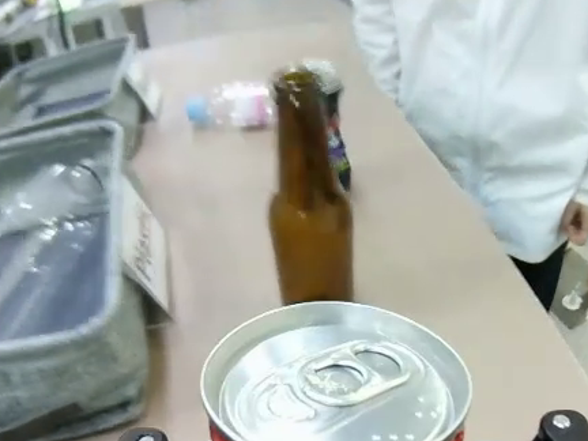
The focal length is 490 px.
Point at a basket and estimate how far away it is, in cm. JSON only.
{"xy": [53, 372], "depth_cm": 25.7}
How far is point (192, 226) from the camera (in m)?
0.462
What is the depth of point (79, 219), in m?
0.461
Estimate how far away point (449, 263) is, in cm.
41.9
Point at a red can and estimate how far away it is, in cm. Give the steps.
Location: (338, 400)
Endpoints: (211, 430), (462, 430)
Apparent size = 462 - 211 = 251 px
Physical size ≈ 5.0 cm
Depth = focal length · physical size / apparent size = 490 · 5.0 / 251 = 9.8 cm
